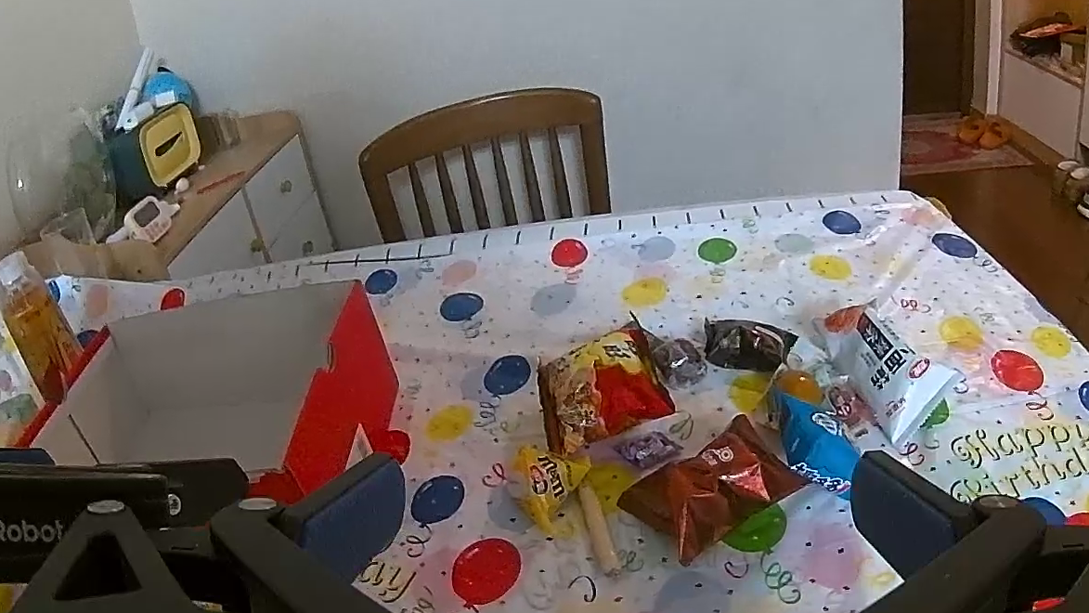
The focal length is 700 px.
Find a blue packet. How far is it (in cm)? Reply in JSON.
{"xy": [819, 451], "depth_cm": 39.3}
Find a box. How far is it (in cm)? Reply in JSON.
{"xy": [277, 380], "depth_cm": 54.9}
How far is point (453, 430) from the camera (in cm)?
51.5
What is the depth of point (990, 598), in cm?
6.7
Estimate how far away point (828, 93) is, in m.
1.375
